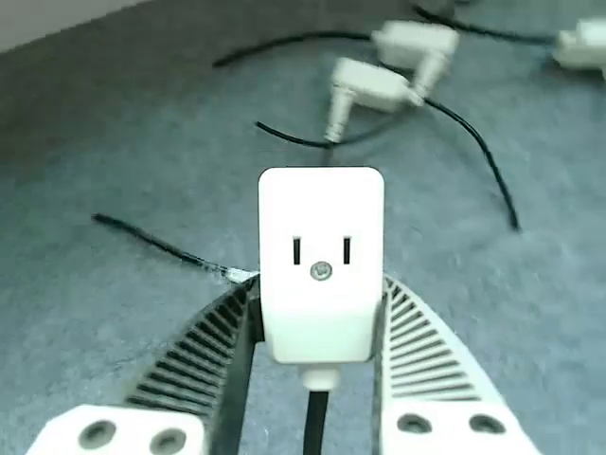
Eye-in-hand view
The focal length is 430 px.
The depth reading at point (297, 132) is 13 in.
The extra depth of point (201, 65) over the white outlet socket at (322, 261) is 10 in.
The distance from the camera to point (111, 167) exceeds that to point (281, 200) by 10 in.
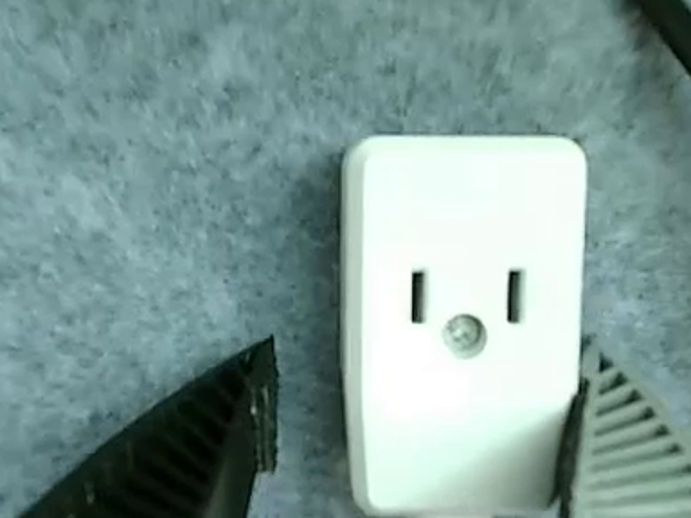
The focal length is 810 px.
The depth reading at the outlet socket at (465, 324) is 4 in.
